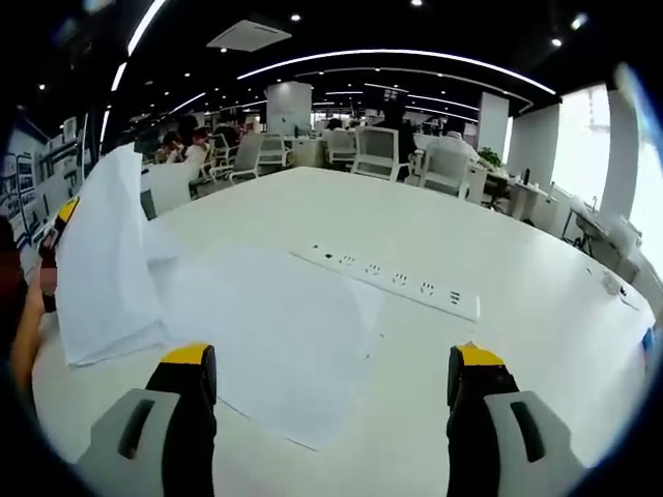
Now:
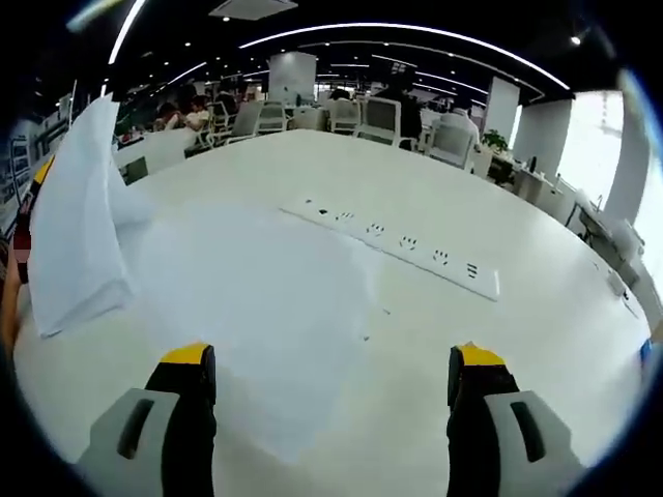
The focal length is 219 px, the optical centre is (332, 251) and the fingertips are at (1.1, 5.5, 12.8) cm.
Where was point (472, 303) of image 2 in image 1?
[455, 326]
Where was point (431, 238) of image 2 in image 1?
[421, 273]
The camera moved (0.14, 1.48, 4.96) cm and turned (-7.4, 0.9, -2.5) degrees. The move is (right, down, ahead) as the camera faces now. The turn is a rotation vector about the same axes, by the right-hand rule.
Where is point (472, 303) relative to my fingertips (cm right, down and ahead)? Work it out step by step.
In image 1: (455, 326)
Lens distortion: too large to triangulate
Depth by eye ≈ 17.9 cm
Right of the camera ≈ 13.9 cm
Down from the camera ≈ 5.2 cm
Offset = (right, down, depth) − fingertips = (13.9, 5.2, 17.9) − (1.1, 5.5, 12.8) = (12.8, -0.3, 5.1) cm
Between the fingers? no
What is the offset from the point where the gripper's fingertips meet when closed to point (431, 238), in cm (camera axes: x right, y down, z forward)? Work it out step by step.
In image 1: (421, 273)
Lens distortion: small
Corrected for the turn = (421, 273) rotated by (7.4, -0.9, 2.5) degrees = (416, 248)
Parallax in x = 416 − 431 = -15 px
Pixels from centre = 416 − 332 = 84 px
Depth = (focal length × move right − pixels from centre × move ahead) ÷ parallax = (219 × 0.14 − 84 × 4.96) ÷ (-15) = (30.66 − 416.64) ÷ (-15) = -385.98 ÷ (-15) = 25.7 cm
Right of the camera ≈ 12.6 cm
Down from the camera ≈ -1.6 cm
Offset = (right, down, depth) − fingertips = (12.6, -1.6, 25.7) − (1.1, 5.5, 12.8) = (11.5, -7.1, 12.9) cm
Between the fingers? no
